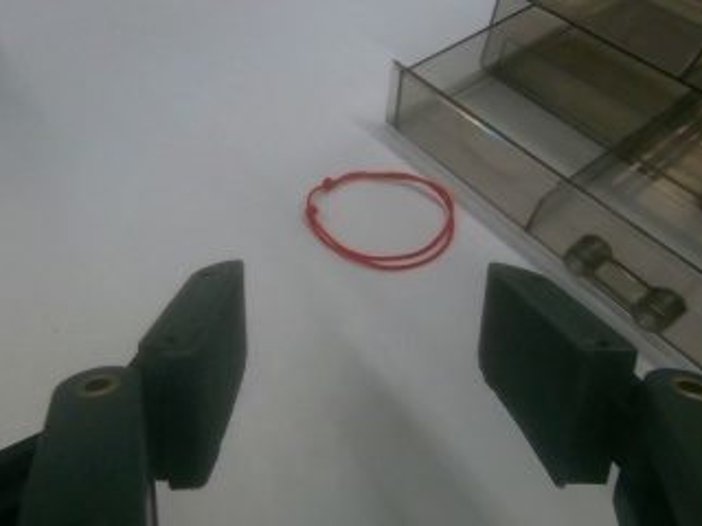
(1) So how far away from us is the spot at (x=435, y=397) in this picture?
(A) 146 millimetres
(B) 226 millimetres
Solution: (A)
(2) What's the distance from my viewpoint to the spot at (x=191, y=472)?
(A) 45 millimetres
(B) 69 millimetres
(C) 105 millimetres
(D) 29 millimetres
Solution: (B)
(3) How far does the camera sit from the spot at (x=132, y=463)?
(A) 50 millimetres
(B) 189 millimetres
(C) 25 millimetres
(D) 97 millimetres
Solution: (A)
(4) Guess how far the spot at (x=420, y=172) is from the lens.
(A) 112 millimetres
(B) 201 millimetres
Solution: (B)
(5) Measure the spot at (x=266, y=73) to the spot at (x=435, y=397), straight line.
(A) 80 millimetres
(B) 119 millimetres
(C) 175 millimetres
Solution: (C)
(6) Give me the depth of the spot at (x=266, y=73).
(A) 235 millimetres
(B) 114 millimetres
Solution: (A)
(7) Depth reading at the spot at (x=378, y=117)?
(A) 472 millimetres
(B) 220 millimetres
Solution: (B)
